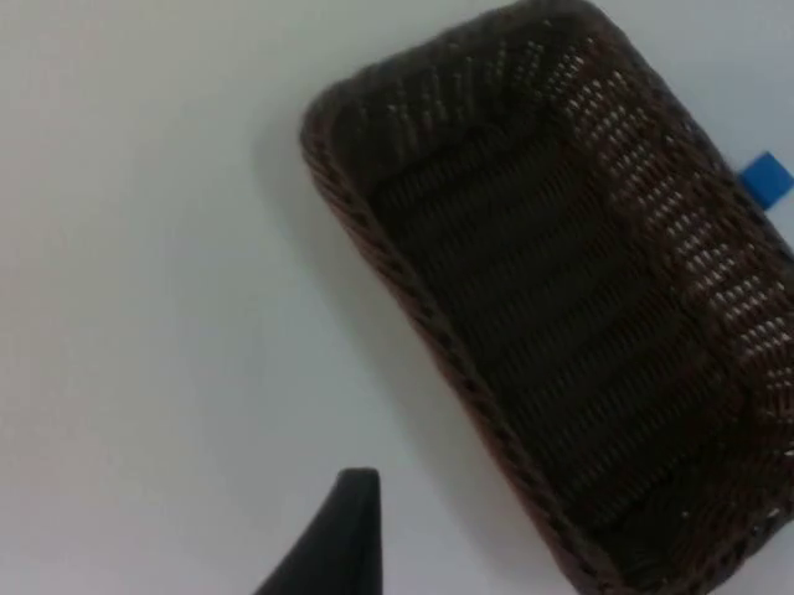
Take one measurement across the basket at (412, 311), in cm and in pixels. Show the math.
Real span: about 30.0 cm
Edges: (437, 37), (762, 545)
Span in pixels = sqrt((762 - 437)^2 + (545 - 37)^2) = 603 px
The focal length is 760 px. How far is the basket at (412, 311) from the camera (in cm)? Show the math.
Depth = focal length * real span / span in pixels = 760 * 30.0 / 603 = 37.8 cm
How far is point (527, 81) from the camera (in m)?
0.452
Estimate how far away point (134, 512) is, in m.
0.366
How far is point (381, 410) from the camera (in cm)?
40.4
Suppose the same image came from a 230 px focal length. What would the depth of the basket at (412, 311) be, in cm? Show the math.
Depth = focal length * real span / span in pixels = 230 * 30.0 / 603 = 11.4 cm
